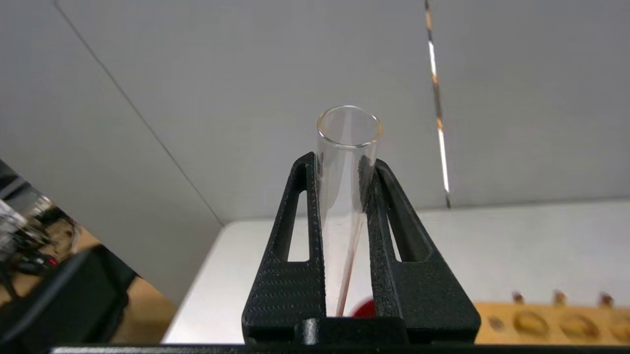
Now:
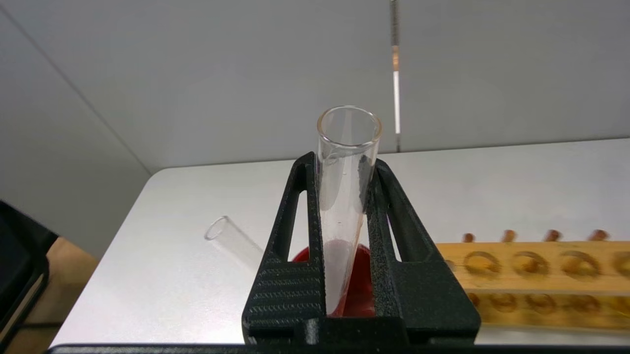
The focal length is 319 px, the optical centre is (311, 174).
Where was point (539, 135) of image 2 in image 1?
[593, 192]
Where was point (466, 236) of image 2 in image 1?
[515, 296]
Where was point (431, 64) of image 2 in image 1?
[474, 132]
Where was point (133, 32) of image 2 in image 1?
[221, 115]
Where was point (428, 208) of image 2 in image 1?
[480, 263]
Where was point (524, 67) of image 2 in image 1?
[566, 132]
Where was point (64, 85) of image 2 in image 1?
[164, 154]
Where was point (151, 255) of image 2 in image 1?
[225, 299]
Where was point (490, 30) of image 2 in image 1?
[527, 103]
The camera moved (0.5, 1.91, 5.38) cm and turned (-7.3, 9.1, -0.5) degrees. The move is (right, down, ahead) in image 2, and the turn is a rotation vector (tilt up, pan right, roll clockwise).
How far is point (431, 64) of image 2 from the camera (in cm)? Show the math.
Same point in image 1: (474, 132)
Lens distortion: small
Corrected for the turn = (474, 132) rotated by (7.3, -9.1, 0.5) degrees = (418, 95)
Parallax in y = 95 − 64 = 31 px
Pixels from centre = 95 − 174 = -79 px
Depth = (focal length × move down − pixels from centre × move ahead) ÷ parallax = (319 × 1.91 − (-79) × 5.38) ÷ 31 = (609.29 − (-425.02)) ÷ 31 = 1034.31 ÷ 31 = 33.4 cm
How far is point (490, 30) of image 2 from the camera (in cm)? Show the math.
Same point in image 1: (527, 103)
Lens distortion: small
Corrected for the turn = (527, 103) rotated by (7.3, -9.1, 0.5) degrees = (466, 69)
Parallax in y = 69 − 30 = 39 px
Pixels from centre = 69 − 174 = -105 px
Depth = (focal length × move down − pixels from centre × move ahead) ÷ parallax = (319 × 1.91 − (-105) × 5.38) ÷ 39 = (609.29 − (-564.9)) ÷ 39 = 1174.19 ÷ 39 = 30.1 cm
